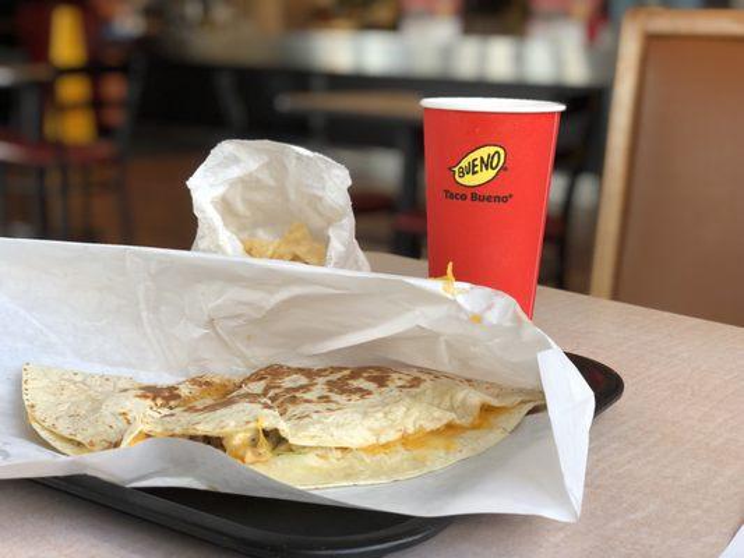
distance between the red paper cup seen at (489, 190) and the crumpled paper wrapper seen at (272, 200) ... 6 in
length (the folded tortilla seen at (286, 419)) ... 11 in
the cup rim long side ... 3 in
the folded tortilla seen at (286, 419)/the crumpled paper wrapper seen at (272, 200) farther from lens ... the crumpled paper wrapper
